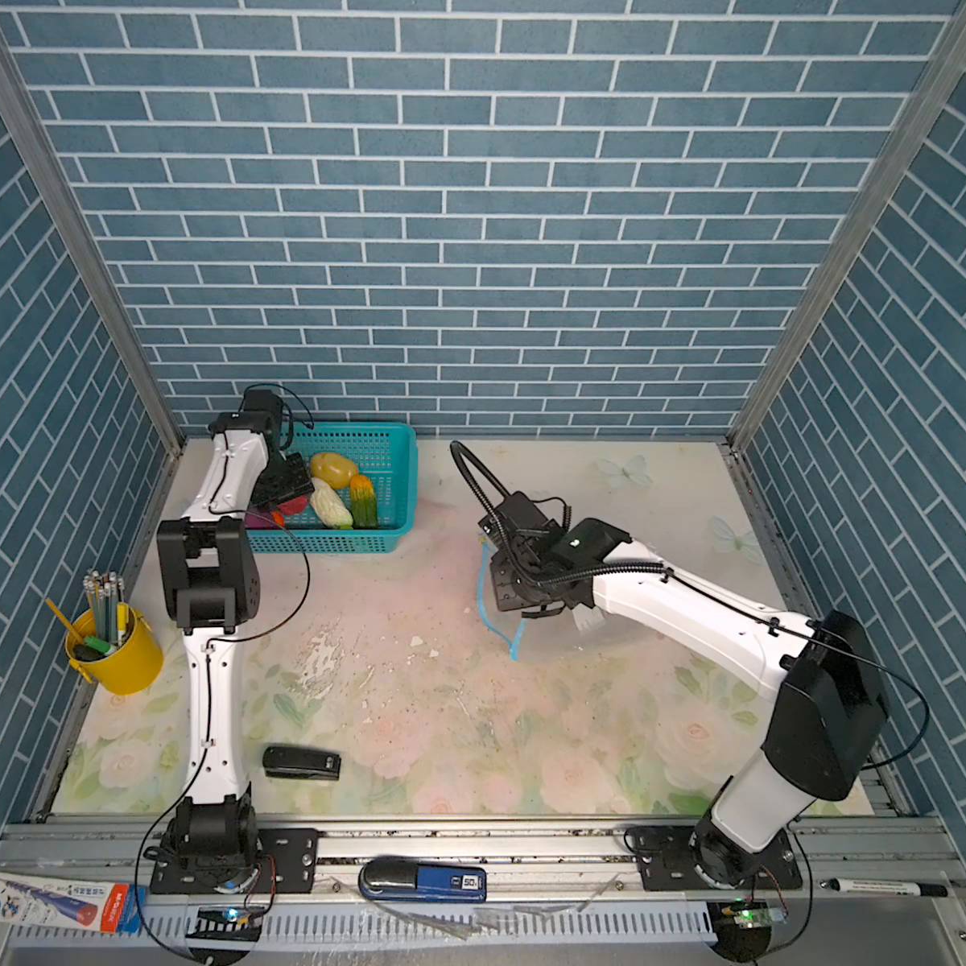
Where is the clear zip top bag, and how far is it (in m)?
(525, 633), 0.814 m
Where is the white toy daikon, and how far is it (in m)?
(331, 511), 1.064 m
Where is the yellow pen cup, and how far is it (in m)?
(130, 670), 0.835 m
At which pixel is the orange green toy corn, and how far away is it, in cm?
(361, 496), 107.4 cm
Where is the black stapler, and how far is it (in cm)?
(281, 761), 79.9 cm
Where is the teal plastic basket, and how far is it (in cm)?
(387, 453), 114.4 cm
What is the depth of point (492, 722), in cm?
86.9
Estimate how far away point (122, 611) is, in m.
0.846
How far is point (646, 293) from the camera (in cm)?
100.5
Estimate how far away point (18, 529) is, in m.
0.800
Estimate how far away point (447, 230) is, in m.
0.923
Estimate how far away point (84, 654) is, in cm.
80.6
